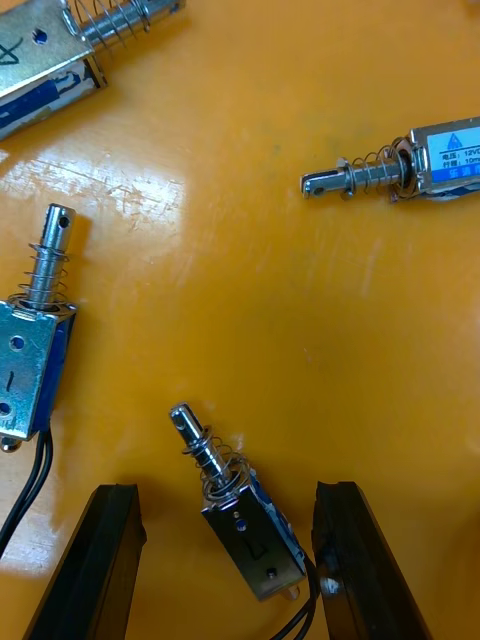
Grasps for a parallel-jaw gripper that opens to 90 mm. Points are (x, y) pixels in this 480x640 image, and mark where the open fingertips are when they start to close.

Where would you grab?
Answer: [[170, 517], [296, 449]]

